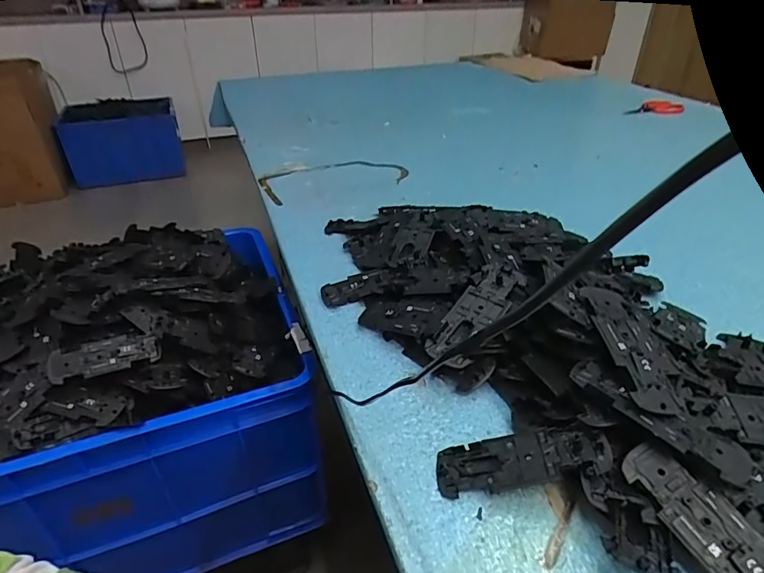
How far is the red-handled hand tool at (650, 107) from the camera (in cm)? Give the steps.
Edges: (627, 111), (684, 110)
Physical span parallel to the image plane ≈ 14.6 cm
Apparent span = √((684 − 627)² + (111 − 110)²) = 57 px
Focal length ≈ 480 px
Depth = focal length × physical span ÷ apparent span = 480 × 14.6 ÷ 57 = 122.9 cm
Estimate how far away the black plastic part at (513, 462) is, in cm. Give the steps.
Edges: (436, 477), (611, 446)
Physical span parallel to the image plane ≈ 13.3 cm
Apparent span = √((611 − 436)² + (477 − 446)²) = 178 px
Depth = focal length × physical span ÷ apparent span = 480 × 13.3 ÷ 178 = 35.9 cm
